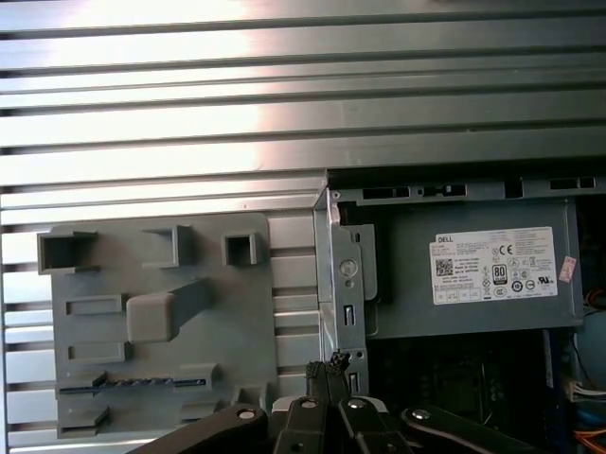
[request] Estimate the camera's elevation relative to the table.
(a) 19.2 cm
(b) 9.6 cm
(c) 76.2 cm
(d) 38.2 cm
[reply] d
